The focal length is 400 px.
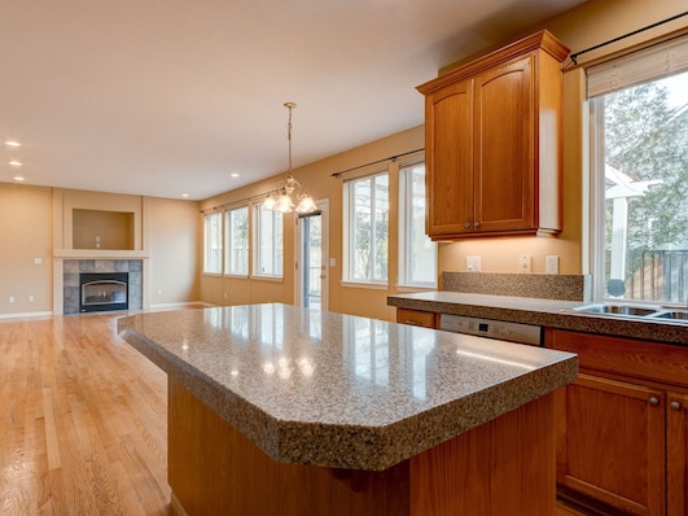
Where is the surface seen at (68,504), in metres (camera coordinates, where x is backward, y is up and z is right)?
(-1.86, -1.15, -1.29)

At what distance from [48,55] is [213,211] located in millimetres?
6129

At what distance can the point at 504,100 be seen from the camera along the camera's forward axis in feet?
7.67

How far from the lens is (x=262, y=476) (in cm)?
114

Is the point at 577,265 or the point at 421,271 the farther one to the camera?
the point at 421,271

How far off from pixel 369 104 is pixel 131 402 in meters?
3.19

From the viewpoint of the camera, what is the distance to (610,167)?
232 centimetres

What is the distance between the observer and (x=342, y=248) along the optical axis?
17.0 ft

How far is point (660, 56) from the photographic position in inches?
80.5

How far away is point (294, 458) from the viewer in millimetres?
599

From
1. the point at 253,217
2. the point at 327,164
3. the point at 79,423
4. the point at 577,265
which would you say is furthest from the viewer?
the point at 253,217

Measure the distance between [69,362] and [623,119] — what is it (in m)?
5.31

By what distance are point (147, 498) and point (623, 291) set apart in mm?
2684

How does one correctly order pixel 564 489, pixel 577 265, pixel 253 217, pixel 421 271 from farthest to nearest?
1. pixel 253 217
2. pixel 421 271
3. pixel 577 265
4. pixel 564 489

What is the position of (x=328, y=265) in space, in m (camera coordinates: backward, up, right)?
(-5.44, -0.10, -0.21)

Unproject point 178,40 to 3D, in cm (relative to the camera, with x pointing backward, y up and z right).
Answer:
(-254, 138, -106)

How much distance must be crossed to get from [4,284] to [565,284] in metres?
8.88

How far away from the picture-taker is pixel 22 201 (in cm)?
738

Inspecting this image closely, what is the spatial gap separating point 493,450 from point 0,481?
2470 mm

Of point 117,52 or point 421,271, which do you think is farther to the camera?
point 421,271

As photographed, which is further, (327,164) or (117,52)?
(327,164)

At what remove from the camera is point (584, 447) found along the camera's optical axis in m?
1.78

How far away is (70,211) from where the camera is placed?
7.76 m
